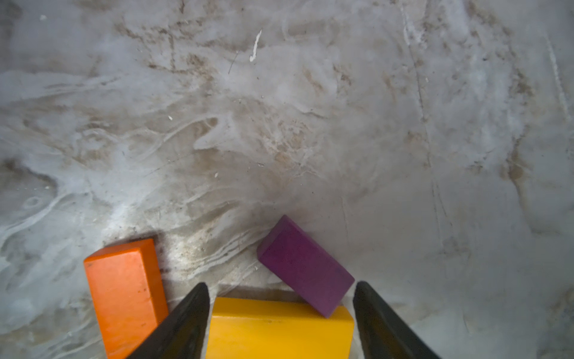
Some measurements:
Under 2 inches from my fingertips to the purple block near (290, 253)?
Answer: Yep.
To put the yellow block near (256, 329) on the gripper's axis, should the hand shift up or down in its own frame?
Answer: Down.
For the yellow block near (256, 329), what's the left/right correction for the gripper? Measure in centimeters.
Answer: 1.7 centimeters to the left.
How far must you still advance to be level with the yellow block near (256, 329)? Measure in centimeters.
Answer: 0.7 centimeters.
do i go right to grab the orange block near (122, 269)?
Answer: Nope.
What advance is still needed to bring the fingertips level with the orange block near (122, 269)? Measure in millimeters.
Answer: 12 millimeters.
